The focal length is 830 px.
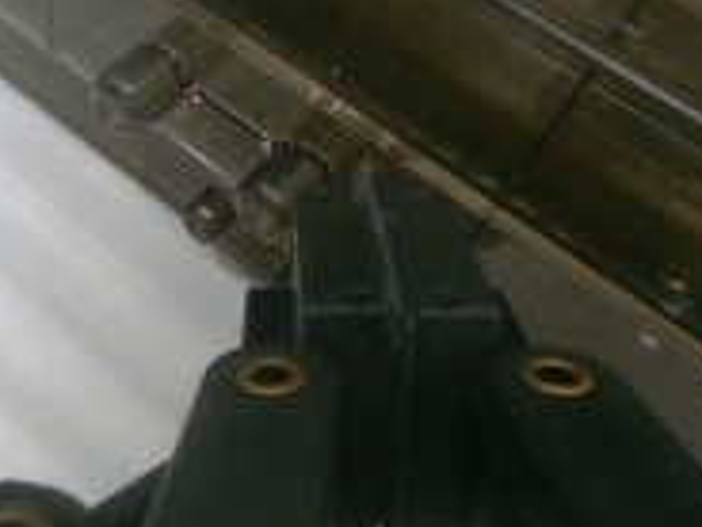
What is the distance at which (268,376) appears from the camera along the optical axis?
0.242 feet

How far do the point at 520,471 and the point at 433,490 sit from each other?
0.67 inches

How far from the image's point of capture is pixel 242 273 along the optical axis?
0.198 m

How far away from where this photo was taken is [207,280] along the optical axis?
0.194 m

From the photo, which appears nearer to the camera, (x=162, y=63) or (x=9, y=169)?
(x=162, y=63)

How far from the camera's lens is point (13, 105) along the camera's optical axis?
20.5 centimetres

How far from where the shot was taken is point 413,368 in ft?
0.256

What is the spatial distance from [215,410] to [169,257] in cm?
13.2

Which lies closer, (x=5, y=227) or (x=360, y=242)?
(x=360, y=242)

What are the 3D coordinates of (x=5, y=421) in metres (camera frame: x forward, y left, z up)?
(0.168, 0.071, -0.033)

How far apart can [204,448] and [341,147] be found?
0.179ft

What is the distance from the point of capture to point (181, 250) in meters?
0.197

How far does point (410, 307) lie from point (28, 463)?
11.8cm

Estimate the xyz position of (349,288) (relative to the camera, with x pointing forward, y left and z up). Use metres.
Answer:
(0.082, 0.000, -0.002)

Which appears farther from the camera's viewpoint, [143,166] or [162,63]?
[143,166]

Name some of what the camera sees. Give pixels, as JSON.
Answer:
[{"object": "small clear latch", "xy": [211, 135]}]

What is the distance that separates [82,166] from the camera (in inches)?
7.93

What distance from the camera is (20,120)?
0.203 m
